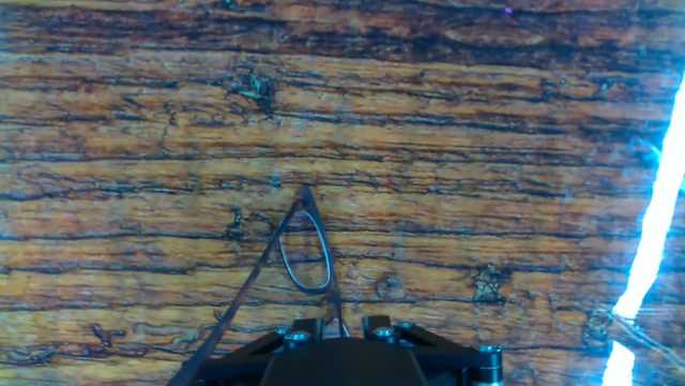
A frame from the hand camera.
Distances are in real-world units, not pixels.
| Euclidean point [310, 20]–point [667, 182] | 22.4 cm |
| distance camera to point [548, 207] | 28.3 cm |
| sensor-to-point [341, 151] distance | 27.1 cm |
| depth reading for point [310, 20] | 25.5 cm |
